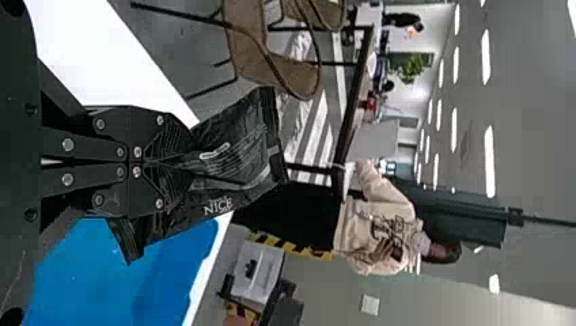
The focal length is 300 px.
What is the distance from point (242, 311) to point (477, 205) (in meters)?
1.988

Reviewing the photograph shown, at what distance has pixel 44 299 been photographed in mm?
398

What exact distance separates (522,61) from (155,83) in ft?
16.825

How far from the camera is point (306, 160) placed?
435.4cm

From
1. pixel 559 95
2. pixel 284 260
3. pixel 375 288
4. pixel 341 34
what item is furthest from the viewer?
pixel 341 34

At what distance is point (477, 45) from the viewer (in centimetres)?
628.0

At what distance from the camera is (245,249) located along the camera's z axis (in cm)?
275.5

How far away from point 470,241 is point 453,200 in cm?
25.8

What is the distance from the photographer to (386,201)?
1804mm

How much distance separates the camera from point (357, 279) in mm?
2433

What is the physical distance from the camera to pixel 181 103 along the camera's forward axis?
593 millimetres

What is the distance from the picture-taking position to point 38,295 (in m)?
0.391

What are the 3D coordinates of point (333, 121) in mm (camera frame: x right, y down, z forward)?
(907, -812, 5925)

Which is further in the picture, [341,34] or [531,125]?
[341,34]

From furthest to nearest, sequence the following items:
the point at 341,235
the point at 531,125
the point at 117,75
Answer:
the point at 531,125, the point at 341,235, the point at 117,75

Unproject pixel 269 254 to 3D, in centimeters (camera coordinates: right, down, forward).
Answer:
(-16.9, 84.2, 266.1)

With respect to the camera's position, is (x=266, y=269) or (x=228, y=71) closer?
(x=228, y=71)

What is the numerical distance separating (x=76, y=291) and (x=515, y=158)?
15.995 feet

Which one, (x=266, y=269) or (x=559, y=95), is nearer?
(x=266, y=269)

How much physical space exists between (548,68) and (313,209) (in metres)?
3.531

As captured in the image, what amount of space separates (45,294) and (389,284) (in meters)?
2.395

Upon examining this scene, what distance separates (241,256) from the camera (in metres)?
2.722

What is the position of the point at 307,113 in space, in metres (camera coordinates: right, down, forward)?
(0.272, -0.684, 4.151)
